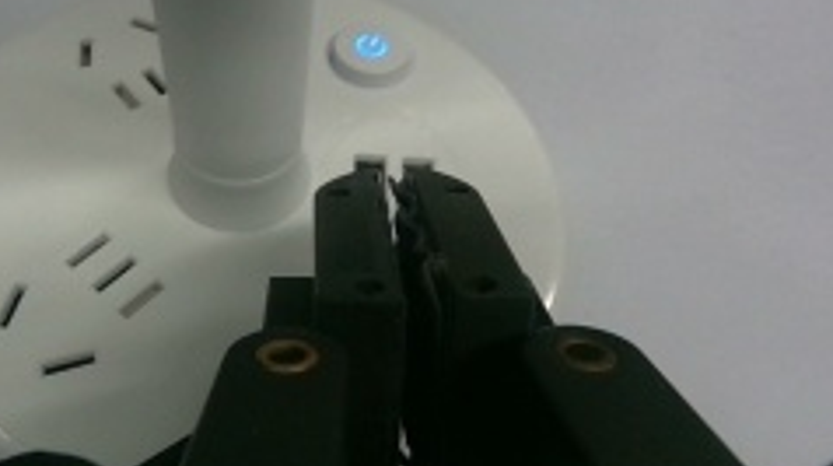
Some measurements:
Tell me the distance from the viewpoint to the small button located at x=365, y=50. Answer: I'd say 14.8 cm.
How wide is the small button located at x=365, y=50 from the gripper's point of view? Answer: About 1.6 cm, judging by the image.
